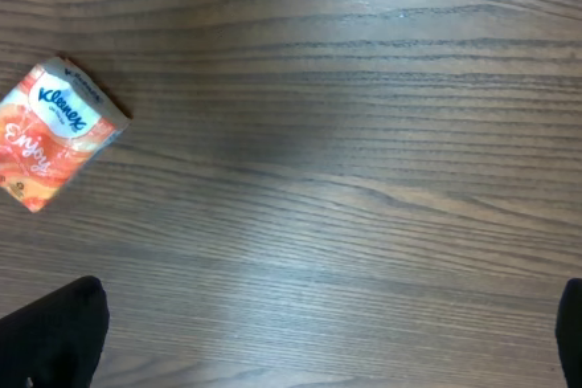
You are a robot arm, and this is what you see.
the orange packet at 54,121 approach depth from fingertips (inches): 6
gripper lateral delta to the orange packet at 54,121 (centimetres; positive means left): +15
